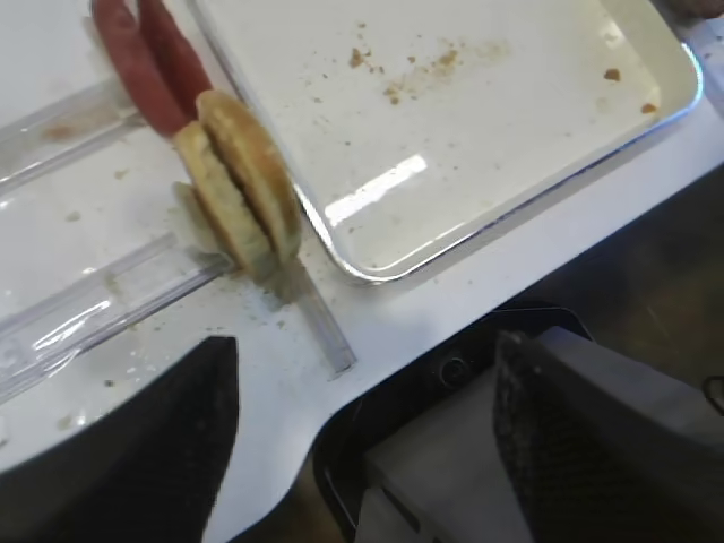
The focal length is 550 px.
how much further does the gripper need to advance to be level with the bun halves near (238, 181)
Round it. Something like 14 cm.
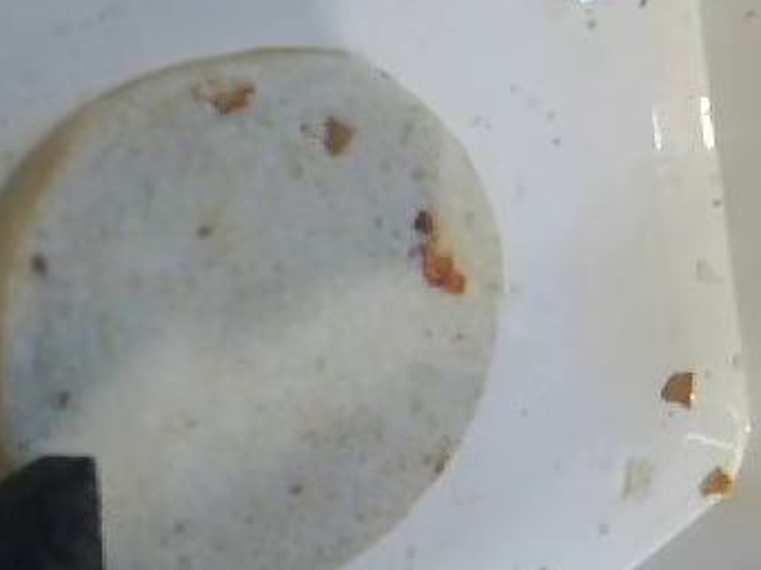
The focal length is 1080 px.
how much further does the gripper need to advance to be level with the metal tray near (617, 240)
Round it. Something like 11 cm.
